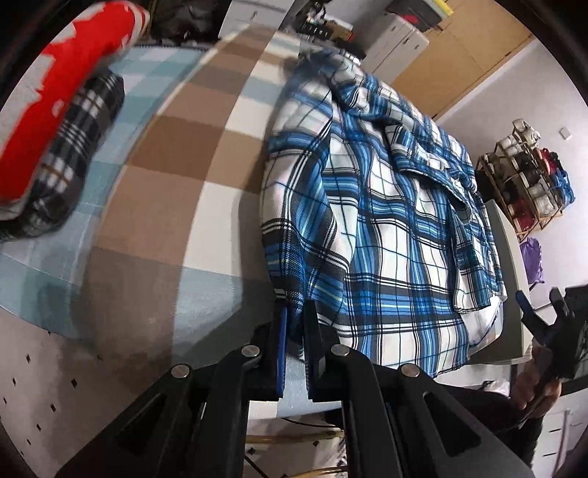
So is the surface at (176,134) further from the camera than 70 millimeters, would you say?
Yep.

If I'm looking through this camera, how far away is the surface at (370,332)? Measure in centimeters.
It's about 14 centimeters away.

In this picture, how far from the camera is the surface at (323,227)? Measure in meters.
The camera is 0.14 meters from the surface at (323,227).

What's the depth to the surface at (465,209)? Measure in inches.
Approximately 11 inches.

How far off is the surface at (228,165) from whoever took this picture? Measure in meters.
Its depth is about 0.14 meters.

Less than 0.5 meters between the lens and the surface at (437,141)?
Yep.

